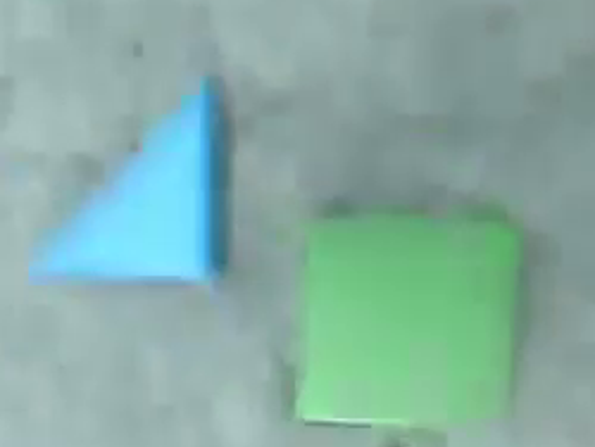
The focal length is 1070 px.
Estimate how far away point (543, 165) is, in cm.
18.1
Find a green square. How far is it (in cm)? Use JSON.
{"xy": [408, 329], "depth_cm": 18.7}
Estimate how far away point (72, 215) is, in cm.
19.6
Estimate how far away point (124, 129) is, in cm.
19.2
